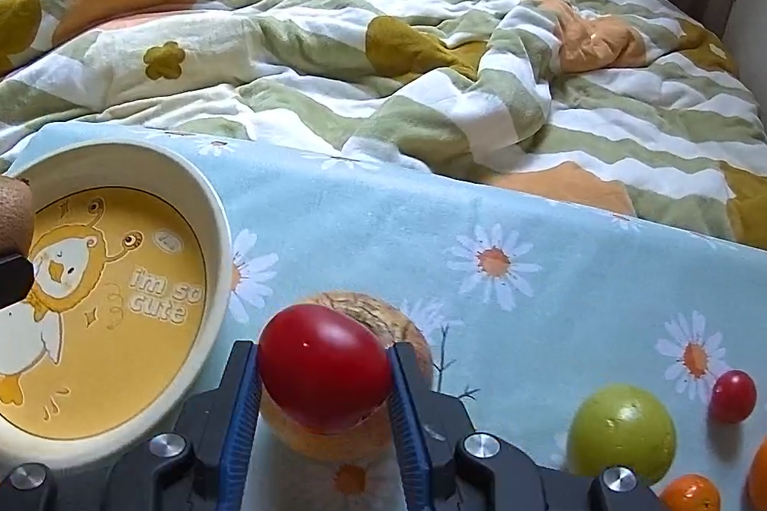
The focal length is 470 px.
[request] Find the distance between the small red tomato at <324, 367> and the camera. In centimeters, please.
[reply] 10.4
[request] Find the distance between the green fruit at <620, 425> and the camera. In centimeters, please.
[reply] 15.5
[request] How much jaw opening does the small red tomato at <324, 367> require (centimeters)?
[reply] 2.9
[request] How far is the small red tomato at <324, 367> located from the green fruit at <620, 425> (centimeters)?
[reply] 14.3
